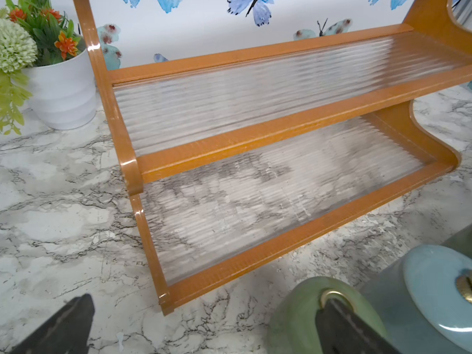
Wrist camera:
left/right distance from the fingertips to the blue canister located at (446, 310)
right by 179 mm
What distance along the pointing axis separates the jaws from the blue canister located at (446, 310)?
around 50 mm
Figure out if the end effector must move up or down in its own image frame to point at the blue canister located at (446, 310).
down
